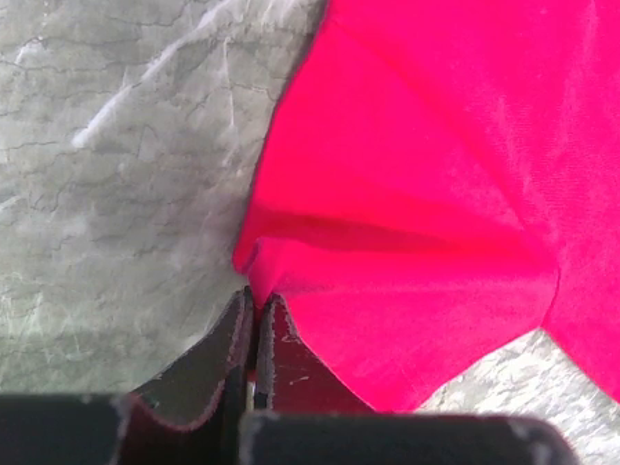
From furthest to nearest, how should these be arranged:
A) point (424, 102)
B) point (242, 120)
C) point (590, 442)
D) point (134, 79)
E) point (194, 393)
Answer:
point (590, 442), point (424, 102), point (242, 120), point (134, 79), point (194, 393)

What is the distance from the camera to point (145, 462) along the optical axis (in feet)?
0.134

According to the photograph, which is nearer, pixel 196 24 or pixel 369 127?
pixel 196 24

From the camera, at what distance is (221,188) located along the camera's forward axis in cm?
18.8

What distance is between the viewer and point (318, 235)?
0.206 metres

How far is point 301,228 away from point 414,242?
0.055 metres

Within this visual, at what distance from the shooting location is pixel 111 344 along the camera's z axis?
0.191m

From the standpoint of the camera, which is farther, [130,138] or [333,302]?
[333,302]

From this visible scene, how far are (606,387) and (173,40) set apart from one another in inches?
13.71

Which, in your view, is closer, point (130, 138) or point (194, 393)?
point (194, 393)

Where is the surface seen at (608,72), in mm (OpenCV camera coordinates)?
(133, -71, 246)

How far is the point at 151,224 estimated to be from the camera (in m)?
0.181

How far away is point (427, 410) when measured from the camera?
11.70 inches

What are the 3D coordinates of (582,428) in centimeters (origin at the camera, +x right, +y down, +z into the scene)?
(19.2, 13.9, 38.6)

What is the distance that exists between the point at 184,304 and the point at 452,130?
0.404ft

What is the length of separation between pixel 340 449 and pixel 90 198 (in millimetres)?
156

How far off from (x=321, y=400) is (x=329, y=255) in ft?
0.432

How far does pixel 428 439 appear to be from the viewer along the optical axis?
0.107 feet

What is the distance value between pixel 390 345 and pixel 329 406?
177 millimetres

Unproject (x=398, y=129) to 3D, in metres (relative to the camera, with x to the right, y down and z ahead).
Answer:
(0.033, -0.039, 0.205)

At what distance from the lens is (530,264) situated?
10.41 inches

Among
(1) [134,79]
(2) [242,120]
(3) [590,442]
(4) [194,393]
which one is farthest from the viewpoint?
(3) [590,442]

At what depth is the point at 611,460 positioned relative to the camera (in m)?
0.430
